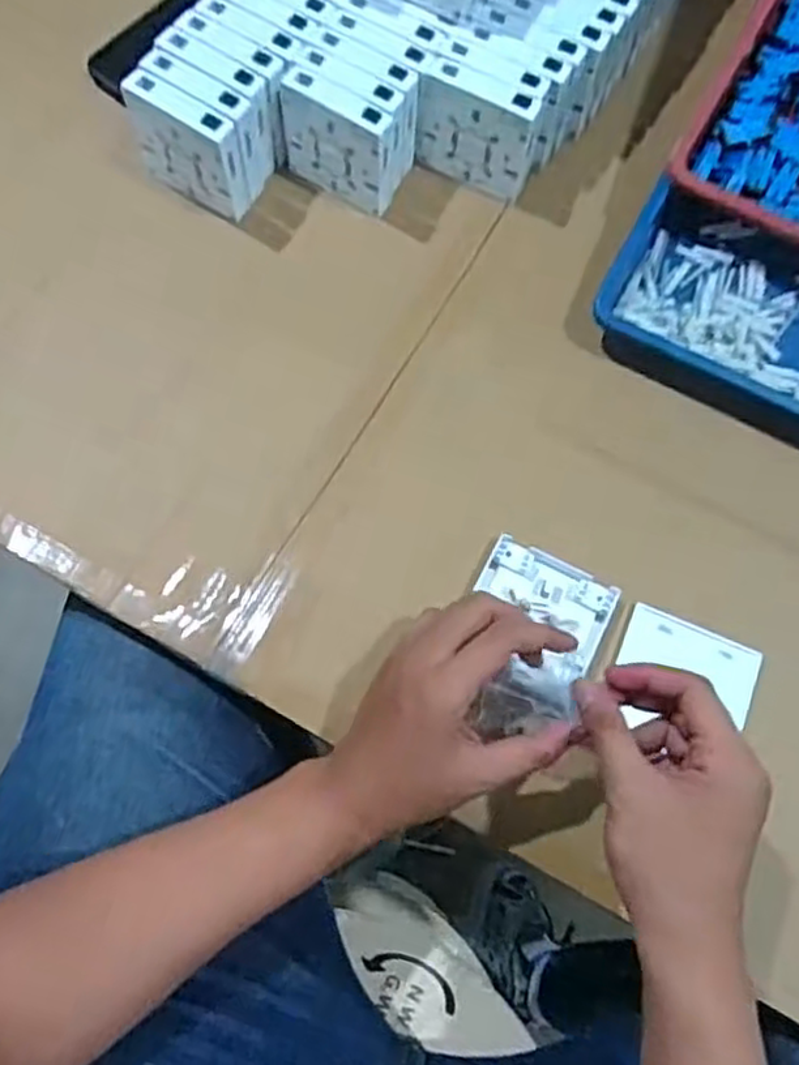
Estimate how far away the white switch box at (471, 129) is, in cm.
62.7
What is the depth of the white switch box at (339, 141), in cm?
61.8
